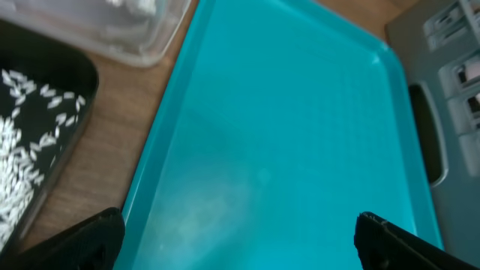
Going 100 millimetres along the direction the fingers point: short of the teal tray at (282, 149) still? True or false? true
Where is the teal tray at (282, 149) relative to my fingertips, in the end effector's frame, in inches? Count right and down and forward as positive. [1.5, 1.6, 5.1]
